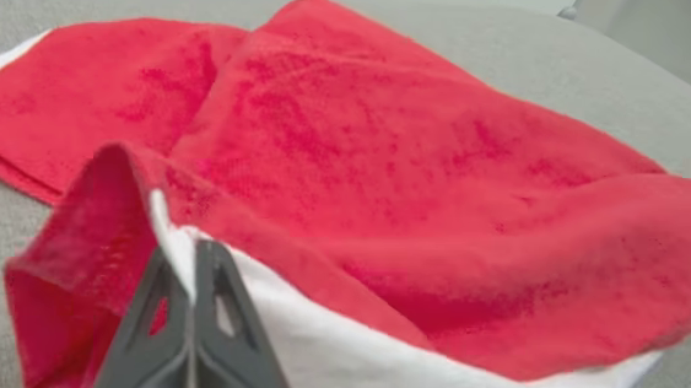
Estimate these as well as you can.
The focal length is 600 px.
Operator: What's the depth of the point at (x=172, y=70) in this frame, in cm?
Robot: 24.5
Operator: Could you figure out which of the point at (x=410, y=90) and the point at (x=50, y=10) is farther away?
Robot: point at (x=50, y=10)
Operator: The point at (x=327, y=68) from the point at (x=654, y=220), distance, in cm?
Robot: 11.8
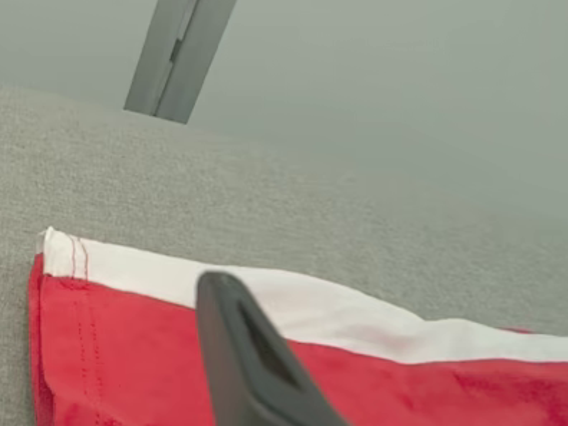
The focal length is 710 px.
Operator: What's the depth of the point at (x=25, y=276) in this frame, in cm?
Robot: 25.9
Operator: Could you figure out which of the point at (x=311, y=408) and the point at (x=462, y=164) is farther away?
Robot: point at (x=462, y=164)
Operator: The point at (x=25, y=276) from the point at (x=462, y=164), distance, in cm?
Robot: 73.7
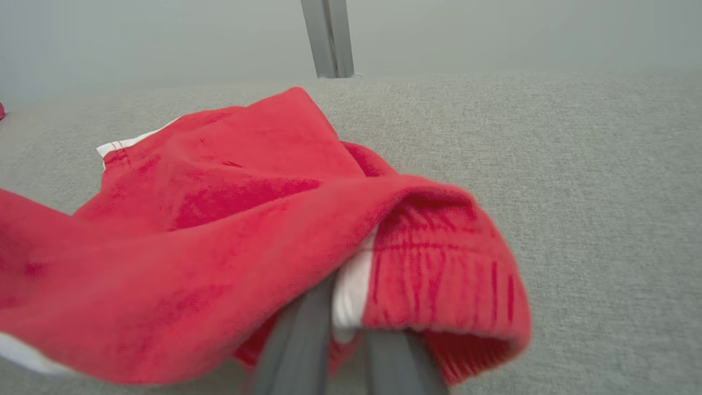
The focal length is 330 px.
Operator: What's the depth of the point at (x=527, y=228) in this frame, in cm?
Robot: 17.2
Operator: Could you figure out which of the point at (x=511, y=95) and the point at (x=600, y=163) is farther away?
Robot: point at (x=511, y=95)
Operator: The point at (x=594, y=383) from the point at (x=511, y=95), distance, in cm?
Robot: 21.4
